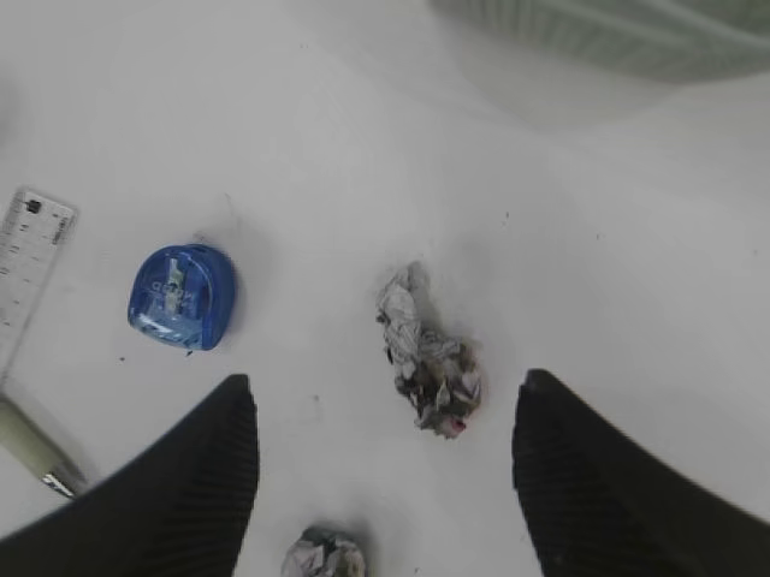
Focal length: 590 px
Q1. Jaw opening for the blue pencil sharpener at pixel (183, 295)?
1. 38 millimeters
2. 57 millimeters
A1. 1.

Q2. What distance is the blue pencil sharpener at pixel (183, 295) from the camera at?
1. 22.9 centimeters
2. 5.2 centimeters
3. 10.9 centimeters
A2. 1.

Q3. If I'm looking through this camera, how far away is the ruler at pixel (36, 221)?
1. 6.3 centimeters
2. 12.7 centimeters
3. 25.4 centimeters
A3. 3.

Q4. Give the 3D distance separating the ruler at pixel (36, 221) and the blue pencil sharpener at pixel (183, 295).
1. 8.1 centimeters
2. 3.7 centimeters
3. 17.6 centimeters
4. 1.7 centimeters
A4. 1.

